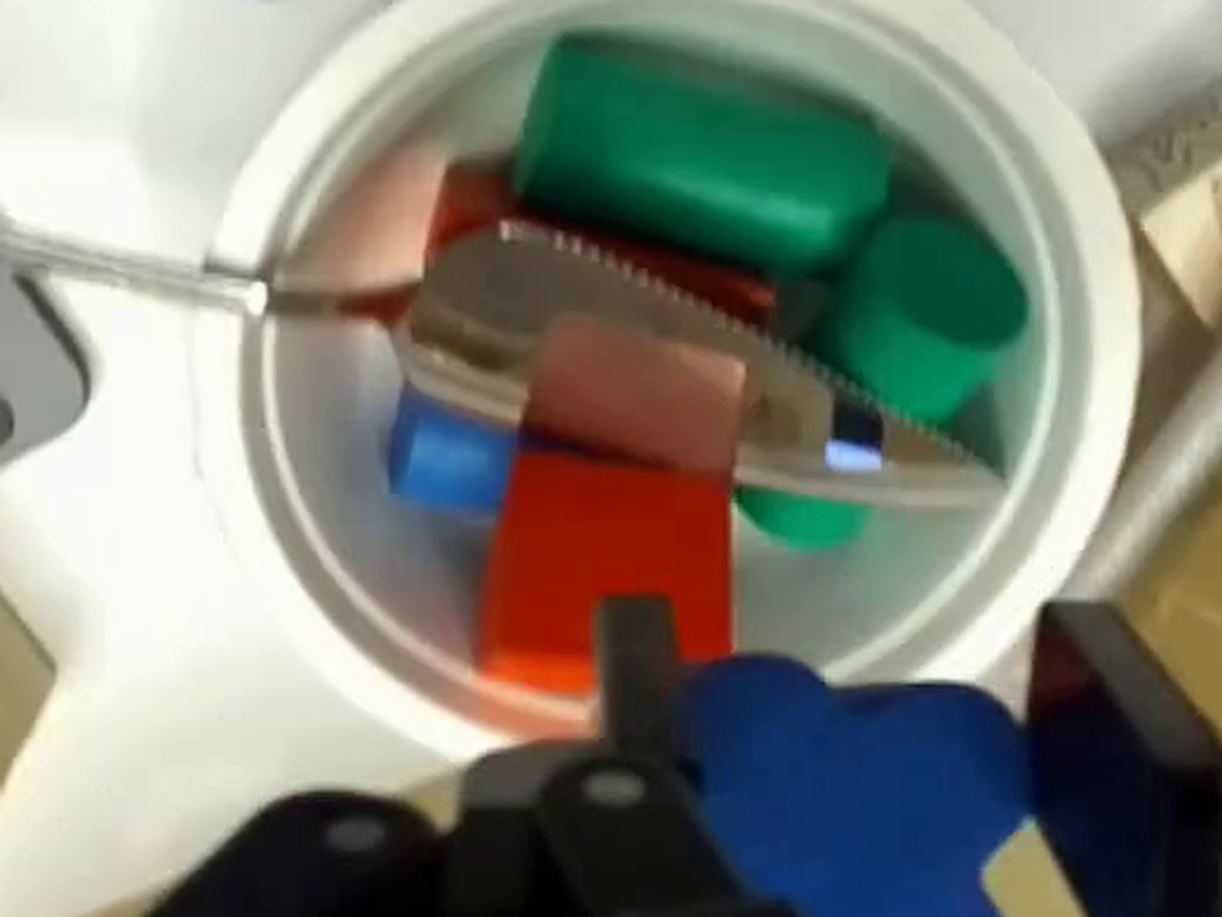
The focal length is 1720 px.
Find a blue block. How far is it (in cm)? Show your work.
Position in the image: (445, 450)
Opposite edges: (390, 438), (509, 474)
Span in pixels = √((509 − 390)² + (474 − 438)²) = 124 px
Physical span ≈ 2.3 cm
Distance from the camera = focal length × physical span / span in pixels = 1720 × 2.3 / 124 = 31.9 cm
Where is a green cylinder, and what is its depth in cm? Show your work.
Position in the image: (666, 156)
Opposite edges: (528, 116), (871, 216)
Span in pixels = √((871 − 528)² + (216 − 116)²) = 357 px
Physical span ≈ 6.0 cm
Distance from the camera = focal length × physical span / span in pixels = 1720 × 6.0 / 357 = 28.9 cm
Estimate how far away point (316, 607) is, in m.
0.303
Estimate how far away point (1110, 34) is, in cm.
31.0
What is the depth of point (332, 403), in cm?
31.6
